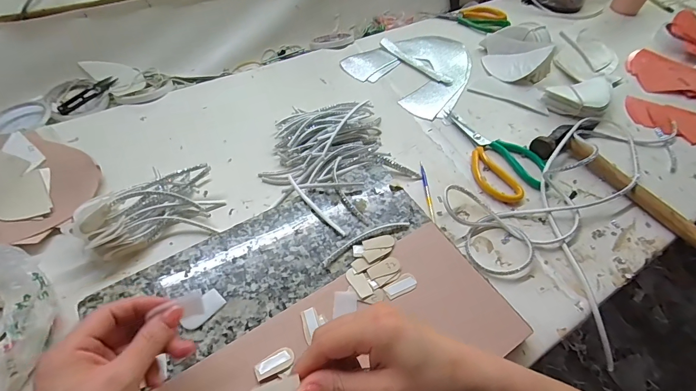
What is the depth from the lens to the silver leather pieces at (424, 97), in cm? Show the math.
Opposite edges: (340, 66), (471, 66)
Real size parallel to the image plane ≈ 25.0 cm
Apparent size = 471 − 340 = 131 px
Focal length ≈ 350 px
Depth = focal length × real size ÷ apparent size = 350 × 25.0 ÷ 131 = 66.8 cm
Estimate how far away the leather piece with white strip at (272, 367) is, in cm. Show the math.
Opposite edges: (255, 376), (294, 353)
Real size parallel to the image plane ≈ 4.2 cm
Apparent size = √((294 − 255)² + (376 − 353)²) = 45 px
Depth = focal length × real size ÷ apparent size = 350 × 4.2 ÷ 45 = 32.7 cm
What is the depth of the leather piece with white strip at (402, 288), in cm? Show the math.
Opposite edges: (386, 296), (414, 277)
Real size parallel to the image plane ≈ 3.7 cm
Apparent size = √((414 − 386)² + (296 − 277)²) = 34 px
Depth = focal length × real size ÷ apparent size = 350 × 3.7 ÷ 34 = 38.1 cm
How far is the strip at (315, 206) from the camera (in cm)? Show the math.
Opposite edges: (287, 177), (344, 237)
Real size parallel to the image plane ≈ 10.2 cm
Apparent size = √((344 − 287)² + (237 − 177)²) = 83 px
Depth = focal length × real size ÷ apparent size = 350 × 10.2 ÷ 83 = 43.0 cm
